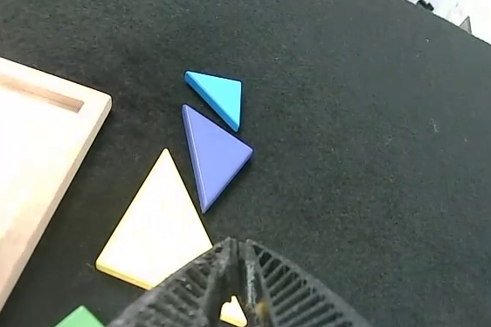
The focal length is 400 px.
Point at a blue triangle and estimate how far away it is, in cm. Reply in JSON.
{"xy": [217, 154], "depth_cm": 21.4}
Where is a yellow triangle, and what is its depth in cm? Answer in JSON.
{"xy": [160, 234], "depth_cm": 18.4}
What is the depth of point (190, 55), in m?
0.25
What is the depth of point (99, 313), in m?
0.16
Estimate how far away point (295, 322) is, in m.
0.09
